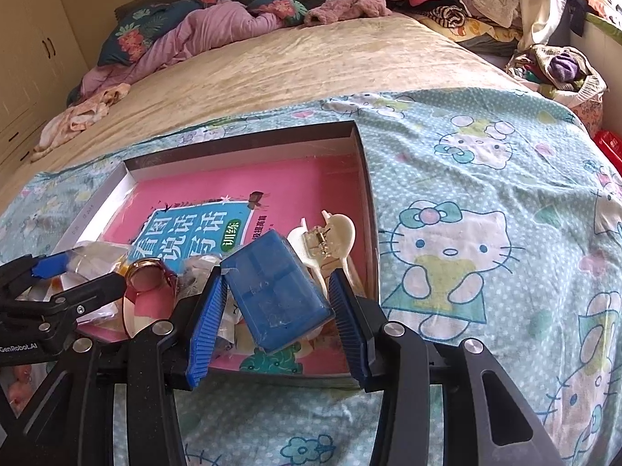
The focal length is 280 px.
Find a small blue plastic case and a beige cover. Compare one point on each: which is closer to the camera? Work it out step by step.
Small blue plastic case: pixel (281, 304), depth ≈ 10.0 cm
Beige cover: pixel (296, 65), depth ≈ 60.1 cm
Comparison: 10.0 < 60.1
Closer: small blue plastic case
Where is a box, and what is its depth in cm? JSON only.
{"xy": [211, 196], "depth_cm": 27.9}
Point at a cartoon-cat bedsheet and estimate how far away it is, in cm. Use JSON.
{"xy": [511, 233], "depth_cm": 15.3}
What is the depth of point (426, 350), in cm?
6.1
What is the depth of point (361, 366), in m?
0.065
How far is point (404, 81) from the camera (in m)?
0.412
